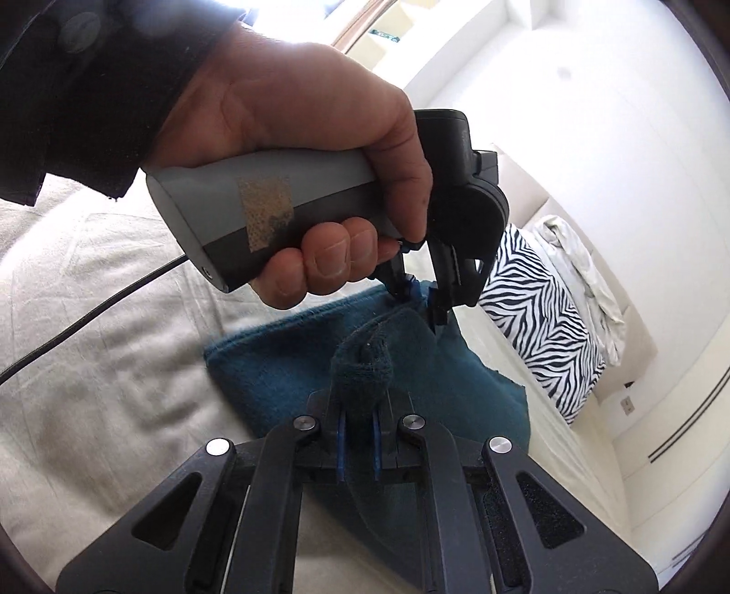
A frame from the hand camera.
> Is point (551, 234) or is the padded headboard seen at (538, 206) the farther one from the camera?
the padded headboard seen at (538, 206)
> In this image, which is closer: point (572, 326) or point (115, 288)?
point (115, 288)
> What is the distance between the camera and point (136, 454)?
approx. 99 millimetres
